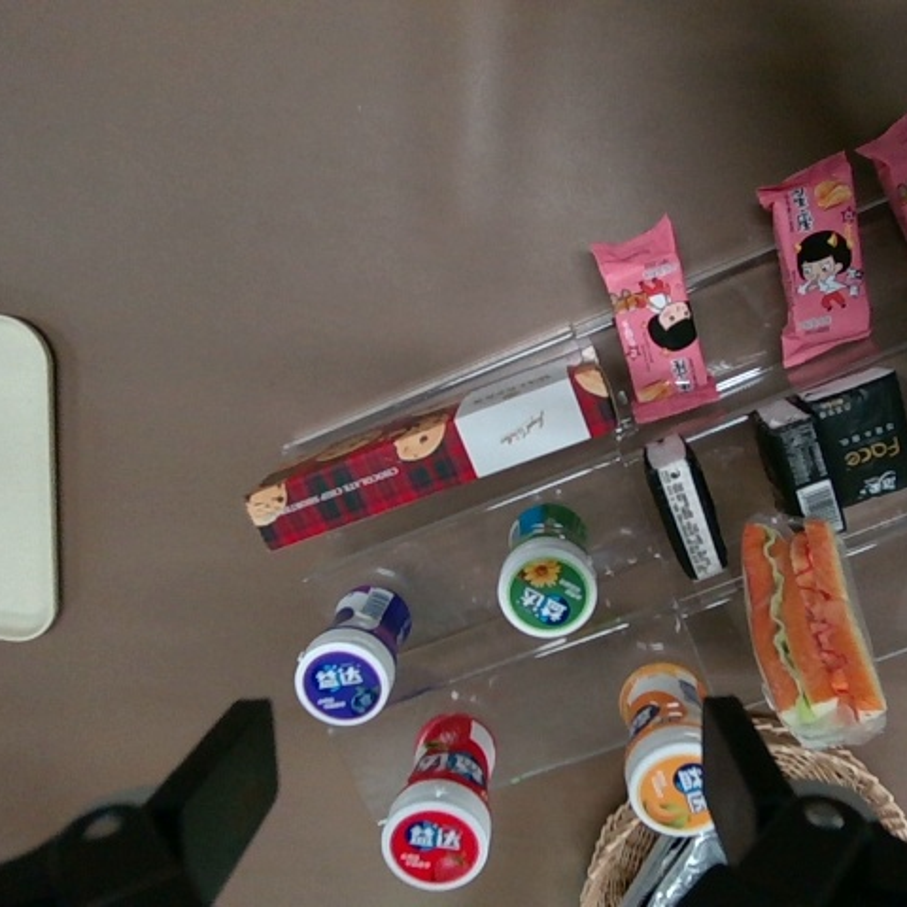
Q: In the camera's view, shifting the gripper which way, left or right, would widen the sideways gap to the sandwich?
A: Left.
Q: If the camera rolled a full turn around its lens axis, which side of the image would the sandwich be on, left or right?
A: Right.
